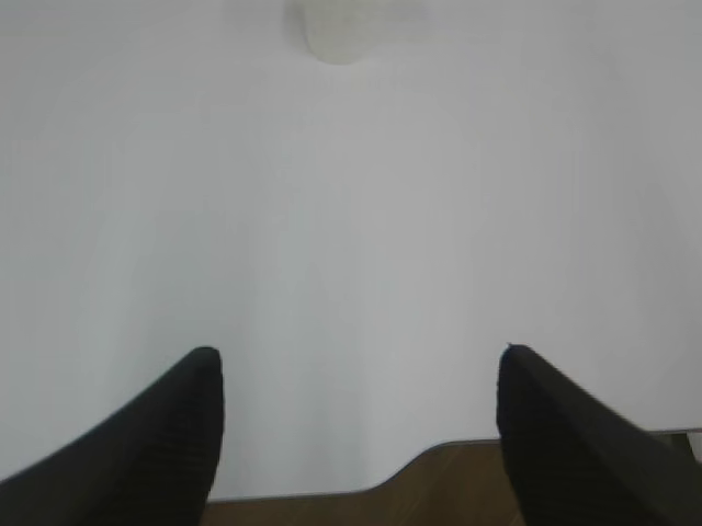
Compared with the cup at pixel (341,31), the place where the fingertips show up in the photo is lower.
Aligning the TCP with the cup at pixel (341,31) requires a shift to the left.
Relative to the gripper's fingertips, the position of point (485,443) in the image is lower.
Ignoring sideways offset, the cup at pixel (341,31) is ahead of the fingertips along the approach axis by 351 millimetres.
